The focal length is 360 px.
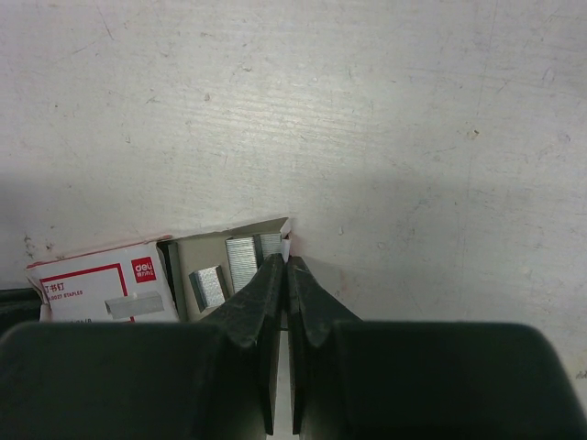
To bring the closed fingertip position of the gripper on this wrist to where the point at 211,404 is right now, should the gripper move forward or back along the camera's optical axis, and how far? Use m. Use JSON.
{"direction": "back", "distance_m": 0.112}

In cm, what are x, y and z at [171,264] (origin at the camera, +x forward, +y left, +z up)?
(15.4, 5.1, -2.0)

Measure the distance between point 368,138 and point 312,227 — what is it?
0.137ft

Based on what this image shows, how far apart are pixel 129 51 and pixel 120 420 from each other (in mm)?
159

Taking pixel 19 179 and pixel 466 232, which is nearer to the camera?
pixel 466 232

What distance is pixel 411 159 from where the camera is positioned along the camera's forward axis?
14.0 centimetres

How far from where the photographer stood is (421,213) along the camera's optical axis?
142 millimetres

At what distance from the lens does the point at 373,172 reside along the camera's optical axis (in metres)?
0.142

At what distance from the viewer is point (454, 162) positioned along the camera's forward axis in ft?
0.452

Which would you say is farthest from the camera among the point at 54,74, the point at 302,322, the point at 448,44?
the point at 54,74

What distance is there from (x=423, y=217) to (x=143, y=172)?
0.388 ft

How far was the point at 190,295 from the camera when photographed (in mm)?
157

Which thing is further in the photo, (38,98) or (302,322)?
(38,98)

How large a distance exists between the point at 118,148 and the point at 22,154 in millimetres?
48

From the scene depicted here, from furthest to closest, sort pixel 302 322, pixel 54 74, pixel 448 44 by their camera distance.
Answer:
pixel 54 74 > pixel 448 44 > pixel 302 322

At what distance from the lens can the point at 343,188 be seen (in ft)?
0.475

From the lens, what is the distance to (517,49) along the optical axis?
0.130 m

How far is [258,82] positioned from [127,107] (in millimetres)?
58

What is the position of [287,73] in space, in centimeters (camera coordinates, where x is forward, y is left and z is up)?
(14.3, 0.2, 5.7)

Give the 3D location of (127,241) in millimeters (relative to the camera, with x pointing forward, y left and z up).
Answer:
(160, 73, -10)

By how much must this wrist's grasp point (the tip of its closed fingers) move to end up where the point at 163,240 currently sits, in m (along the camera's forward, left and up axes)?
(0.007, 0.053, 0.009)

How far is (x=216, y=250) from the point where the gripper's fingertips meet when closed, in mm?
30

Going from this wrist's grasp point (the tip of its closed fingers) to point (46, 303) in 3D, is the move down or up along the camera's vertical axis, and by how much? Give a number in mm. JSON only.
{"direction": "down", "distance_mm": 20}

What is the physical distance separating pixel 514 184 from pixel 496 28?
0.189ft

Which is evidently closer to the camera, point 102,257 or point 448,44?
point 448,44

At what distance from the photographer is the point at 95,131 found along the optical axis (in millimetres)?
156

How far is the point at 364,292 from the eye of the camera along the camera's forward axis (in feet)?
0.487
